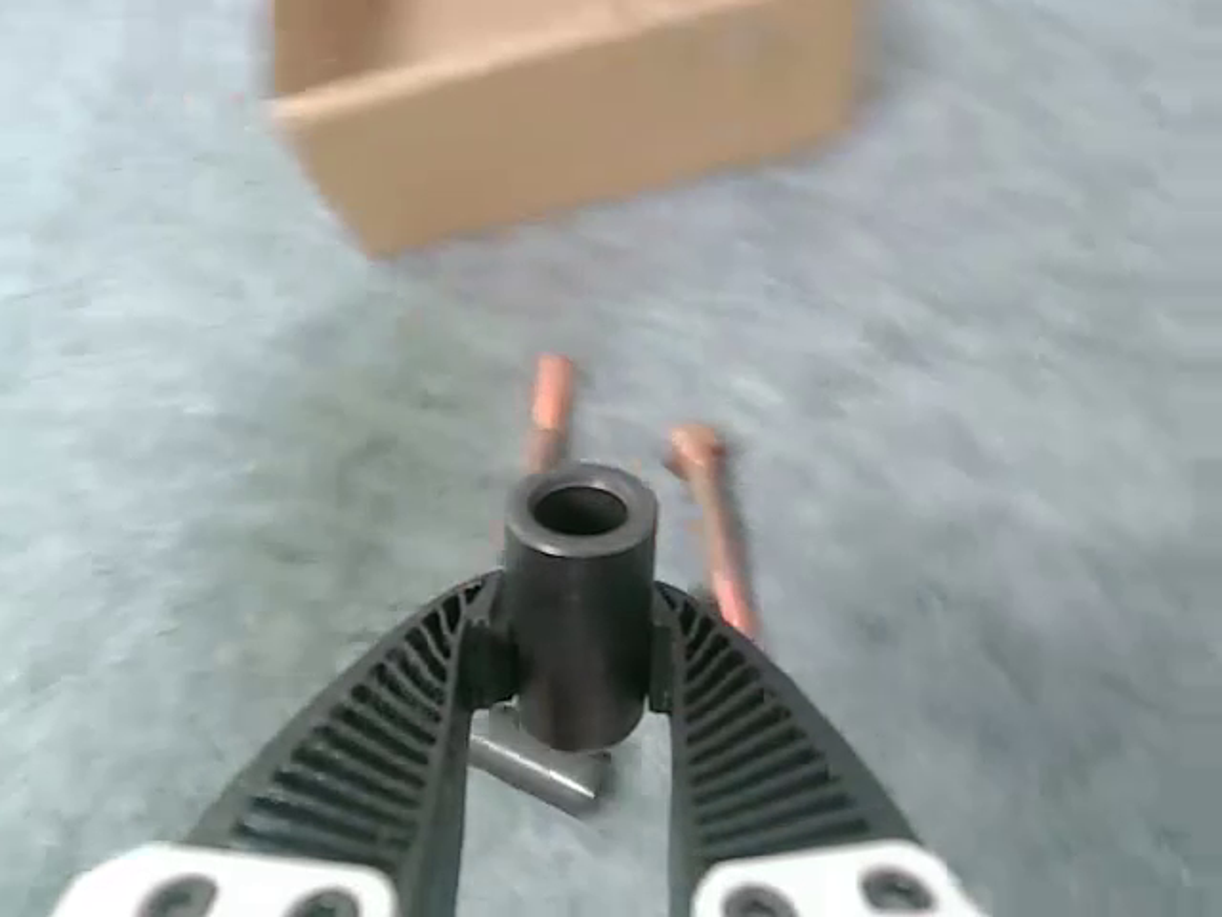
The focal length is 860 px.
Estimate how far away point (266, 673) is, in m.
0.26
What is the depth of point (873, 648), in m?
0.23
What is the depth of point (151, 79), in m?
0.41
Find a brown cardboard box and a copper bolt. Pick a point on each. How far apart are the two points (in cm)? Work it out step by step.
Brown cardboard box: pixel (440, 119), depth ≈ 27.3 cm
Copper bolt: pixel (697, 449), depth ≈ 25.3 cm
Gap across the image ≈ 13.2 cm
Depth gap = 27.3 - 25.3 = 2.0 cm
Straight-line distance = sqrt(gap across the image^2 + depth gap^2) = sqrt(13.2^2 + 2.0^2) = 13.4 cm
